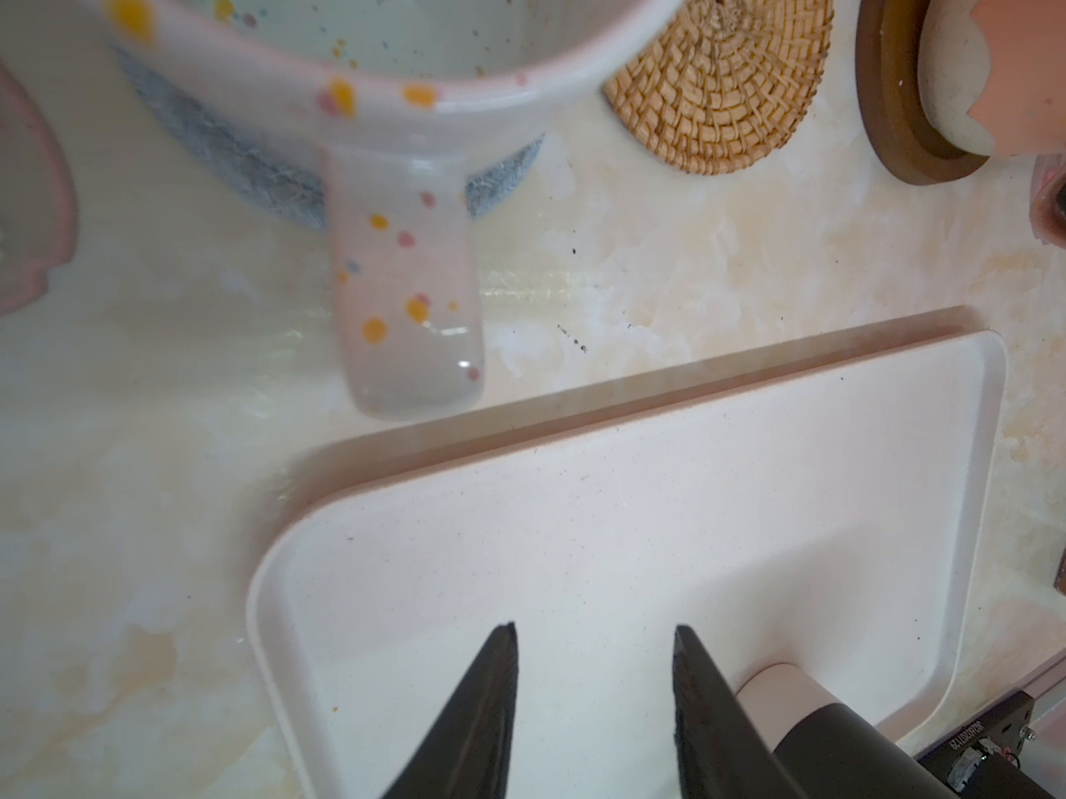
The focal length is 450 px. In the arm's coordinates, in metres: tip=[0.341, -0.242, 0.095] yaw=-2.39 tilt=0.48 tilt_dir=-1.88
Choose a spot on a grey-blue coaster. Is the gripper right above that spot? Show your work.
Grey-blue coaster: at (280, 187)
Going straight down, the gripper lands at: (507, 490)
Error right in the picture: about -0.055 m
Error up in the picture: about 0.093 m
Picture right, in the arm's axes = (cos(yaw), sin(yaw)) = (cos(-2.39), sin(-2.39)) = (-0.731, -0.683)
Picture up, in the arm's axes = (-sin(yaw), cos(yaw)) = (0.683, -0.731)
Move = error right * picture right + error up * picture up = -0.055 * (-0.731, -0.683) + 0.093 * (0.683, -0.731) = (0.104, -0.030) m
Goal = tip + move = (0.341, -0.242) + (0.104, -0.030) = (0.445, -0.272) m
Distance to move = sqrt(0.104^2 + (-0.030)^2) = 0.108 m
Lined up (within 0.02 m)? 0.108 >= 0.02, so no
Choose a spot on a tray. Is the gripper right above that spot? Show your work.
Tray: at (769, 511)
Going straight down, the gripper lands at: (507, 490)
Error right in the picture: about 0.130 m
Error up in the picture: about -0.037 m
Picture right, in the arm's axes = (cos(yaw), sin(yaw)) = (cos(-2.39), sin(-2.39)) = (-0.731, -0.683)
Picture up, in the arm's axes = (-sin(yaw), cos(yaw)) = (0.683, -0.731)
Move = error right * picture right + error up * picture up = 0.130 * (-0.731, -0.683) + (-0.037) * (0.683, -0.731) = (-0.120, -0.062) m
Goal = tip + move = (0.341, -0.242) + (-0.120, -0.062) = (0.221, -0.304) m
Distance to move = sqrt((-0.120)^2 + (-0.062)^2) = 0.135 m
Lined up (within 0.02 m)? 0.135 >= 0.02, so no
